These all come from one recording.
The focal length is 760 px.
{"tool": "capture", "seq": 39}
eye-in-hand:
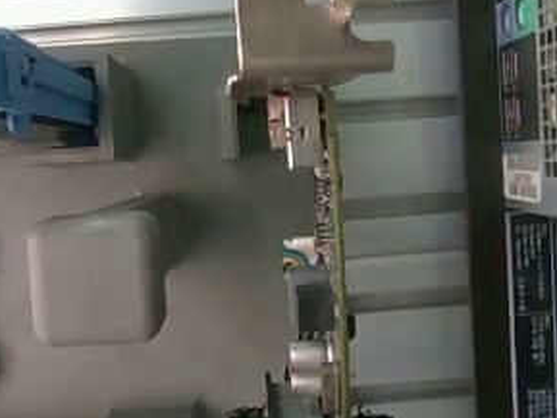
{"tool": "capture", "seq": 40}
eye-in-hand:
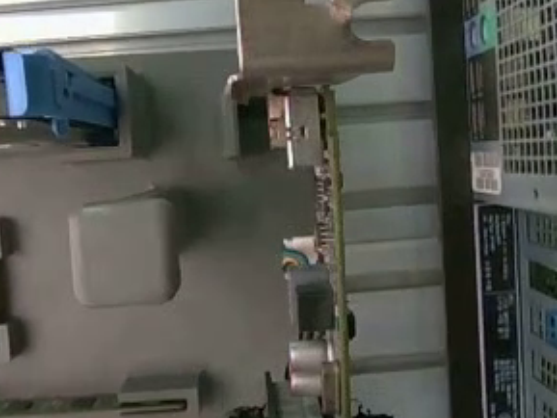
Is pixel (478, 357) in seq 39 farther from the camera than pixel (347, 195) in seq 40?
No.
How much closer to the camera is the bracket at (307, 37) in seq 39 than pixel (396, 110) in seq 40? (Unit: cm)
22.4
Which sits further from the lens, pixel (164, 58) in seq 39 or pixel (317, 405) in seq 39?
pixel (164, 58) in seq 39
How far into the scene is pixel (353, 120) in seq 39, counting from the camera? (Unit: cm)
31.4
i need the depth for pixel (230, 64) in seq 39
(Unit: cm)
30.6
